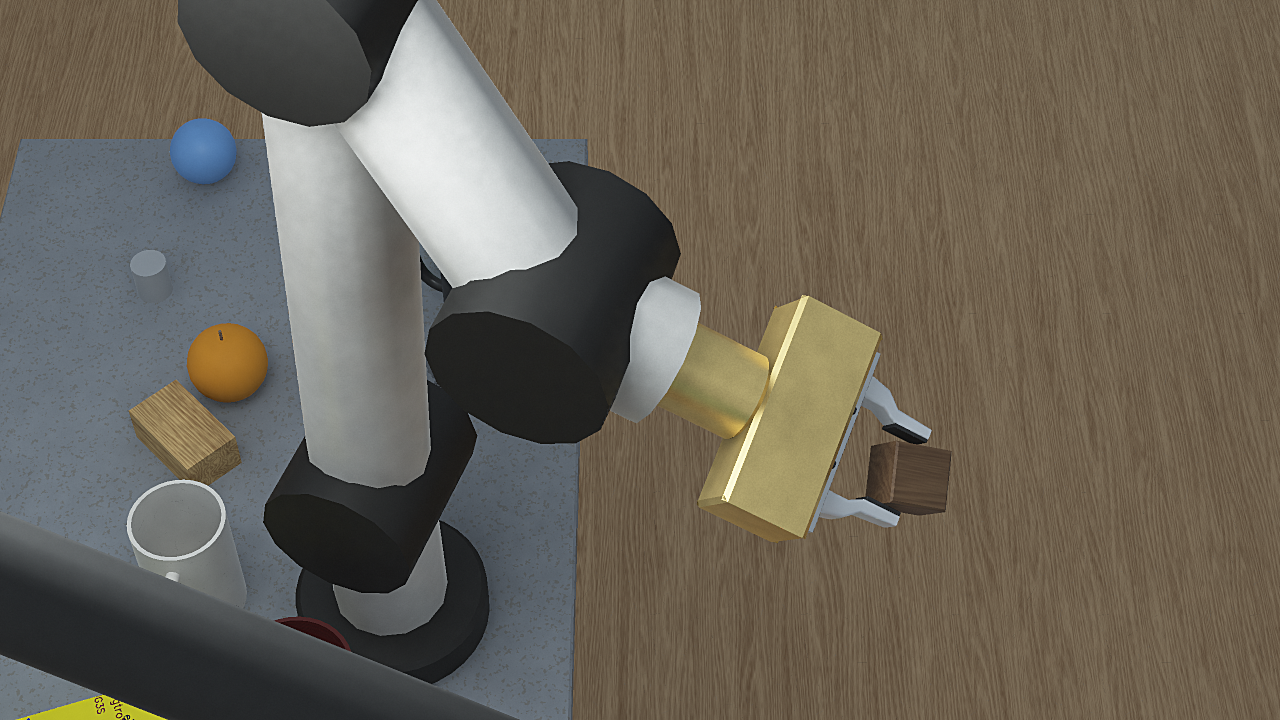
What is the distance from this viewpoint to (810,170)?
2988mm

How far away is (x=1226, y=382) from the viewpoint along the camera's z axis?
2.75 meters

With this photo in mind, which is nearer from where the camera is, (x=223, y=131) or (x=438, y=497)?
(x=438, y=497)

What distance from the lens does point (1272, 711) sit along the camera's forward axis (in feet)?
8.04

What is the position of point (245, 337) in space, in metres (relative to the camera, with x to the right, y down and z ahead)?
(-0.311, -0.018, 1.699)

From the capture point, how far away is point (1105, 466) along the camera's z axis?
2.67 meters

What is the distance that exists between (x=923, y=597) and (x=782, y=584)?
167 mm

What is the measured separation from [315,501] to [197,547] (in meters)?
0.25

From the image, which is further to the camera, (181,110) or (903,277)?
(181,110)

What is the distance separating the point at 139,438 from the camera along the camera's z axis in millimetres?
1702

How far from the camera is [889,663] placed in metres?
2.49

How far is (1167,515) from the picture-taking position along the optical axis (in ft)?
8.60

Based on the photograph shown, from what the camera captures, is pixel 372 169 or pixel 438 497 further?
pixel 438 497

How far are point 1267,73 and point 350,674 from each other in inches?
99.02

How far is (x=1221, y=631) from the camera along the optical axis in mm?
2517

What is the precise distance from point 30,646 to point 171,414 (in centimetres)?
84.6

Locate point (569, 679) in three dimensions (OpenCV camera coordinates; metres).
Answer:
(-0.051, 0.232, 1.566)
